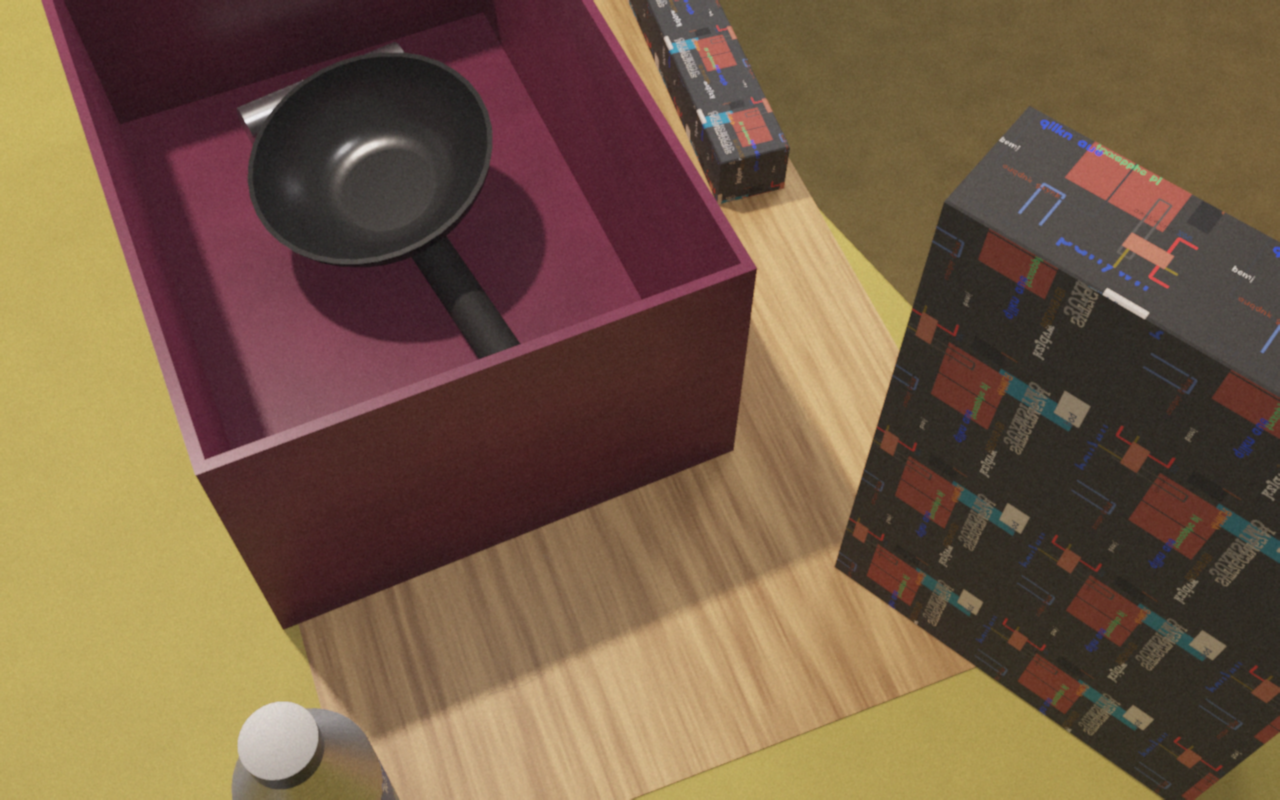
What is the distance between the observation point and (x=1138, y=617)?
1.911 feet

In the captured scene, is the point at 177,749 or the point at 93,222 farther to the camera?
the point at 93,222

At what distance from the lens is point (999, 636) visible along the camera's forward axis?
2.211 ft

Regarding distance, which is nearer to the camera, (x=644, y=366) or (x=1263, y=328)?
(x=1263, y=328)

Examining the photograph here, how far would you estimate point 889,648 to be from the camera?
2.358 ft

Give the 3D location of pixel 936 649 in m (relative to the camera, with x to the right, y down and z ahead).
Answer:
(0.153, 0.128, 0.719)

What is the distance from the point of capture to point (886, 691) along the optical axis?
70.7 cm

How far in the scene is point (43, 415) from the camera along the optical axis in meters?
0.789

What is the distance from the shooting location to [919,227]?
6.498 feet

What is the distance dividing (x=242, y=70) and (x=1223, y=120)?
5.417 feet

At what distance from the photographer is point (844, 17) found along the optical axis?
7.206 feet

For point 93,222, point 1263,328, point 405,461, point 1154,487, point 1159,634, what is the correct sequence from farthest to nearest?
point 93,222 → point 405,461 → point 1159,634 → point 1154,487 → point 1263,328

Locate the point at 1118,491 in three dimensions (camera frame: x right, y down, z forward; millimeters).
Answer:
(182, 35, 531)

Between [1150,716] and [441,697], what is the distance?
33.9 centimetres

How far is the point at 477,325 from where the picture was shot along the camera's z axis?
2.586 ft

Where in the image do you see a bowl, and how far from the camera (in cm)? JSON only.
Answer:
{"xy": [371, 160], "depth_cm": 84.0}

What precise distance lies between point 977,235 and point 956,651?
0.302 meters

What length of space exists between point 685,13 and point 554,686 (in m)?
0.445
